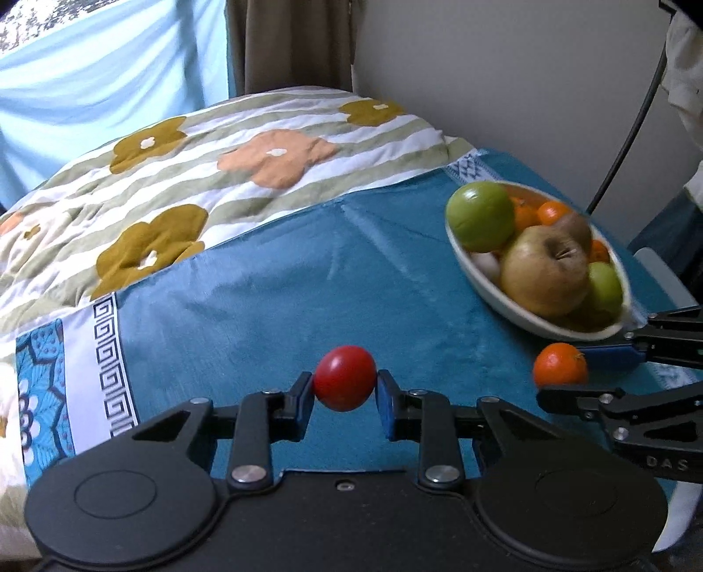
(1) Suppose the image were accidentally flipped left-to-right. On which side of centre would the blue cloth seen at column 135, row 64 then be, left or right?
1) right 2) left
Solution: 1
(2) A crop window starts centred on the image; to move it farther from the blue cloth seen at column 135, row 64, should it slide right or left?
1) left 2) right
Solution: 2
